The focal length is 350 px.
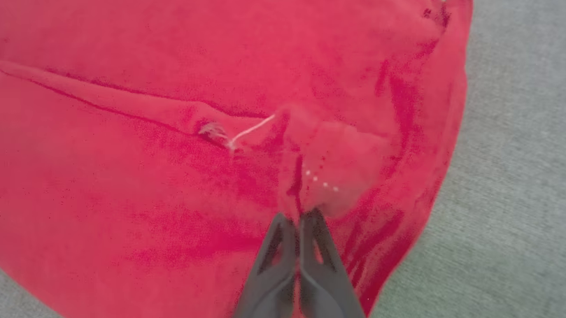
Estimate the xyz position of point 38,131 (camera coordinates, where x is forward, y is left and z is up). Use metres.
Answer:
(0.174, 0.123, 0.014)

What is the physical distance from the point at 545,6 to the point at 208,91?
203 mm

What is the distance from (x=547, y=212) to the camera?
0.504ft

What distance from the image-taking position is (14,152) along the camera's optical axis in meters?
0.175

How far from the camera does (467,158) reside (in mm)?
164

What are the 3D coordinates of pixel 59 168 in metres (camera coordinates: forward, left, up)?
(0.170, 0.110, -0.004)

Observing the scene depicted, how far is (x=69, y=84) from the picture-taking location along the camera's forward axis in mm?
185

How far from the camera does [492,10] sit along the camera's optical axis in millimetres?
197

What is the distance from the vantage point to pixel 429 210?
151mm

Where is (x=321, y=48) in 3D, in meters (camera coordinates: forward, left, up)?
(0.182, -0.021, 0.059)

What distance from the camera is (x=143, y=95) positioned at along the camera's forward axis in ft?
0.583

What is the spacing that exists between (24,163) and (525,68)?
0.265 metres

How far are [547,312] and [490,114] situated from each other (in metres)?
0.093

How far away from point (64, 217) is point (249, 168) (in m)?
0.093

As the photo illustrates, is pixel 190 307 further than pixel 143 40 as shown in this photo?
No

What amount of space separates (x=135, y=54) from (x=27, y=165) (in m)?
0.079

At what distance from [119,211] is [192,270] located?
4.6 cm

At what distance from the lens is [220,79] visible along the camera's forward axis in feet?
0.594

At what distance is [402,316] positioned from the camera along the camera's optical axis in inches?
5.70
